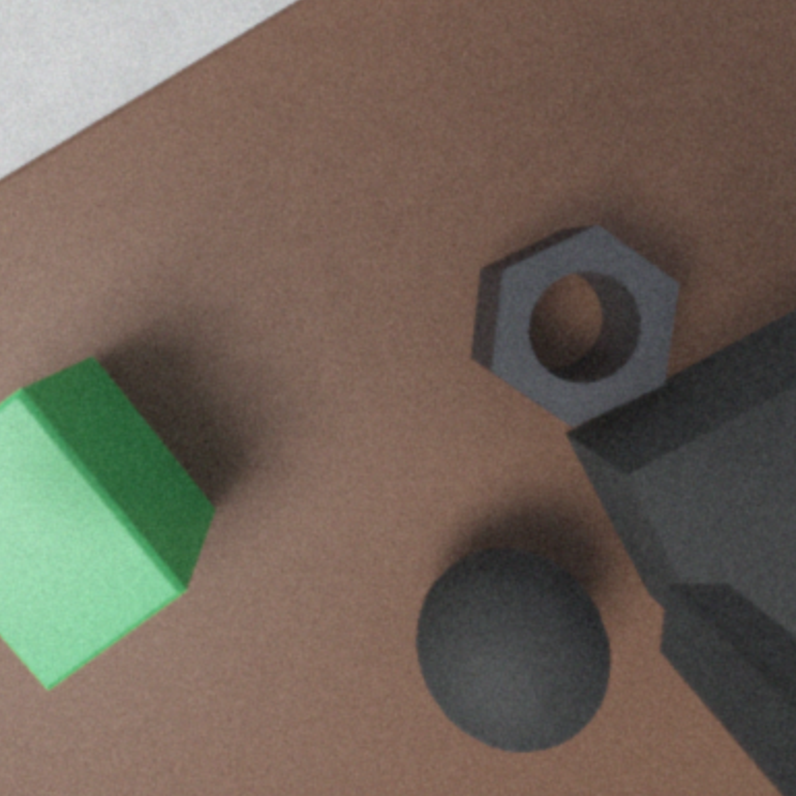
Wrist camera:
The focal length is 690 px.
With respect to the fingers, the block near (58, 517) is located on the left.
Along where the gripper points, the separation between its tips and the block near (58, 517) is 1 inch.
In the pointing direction, the distance still to close between the jaws and the point at (154, 402) is 3 inches.
Lining my fingers up with the nut takes a sideways move of 3 inches to the right.
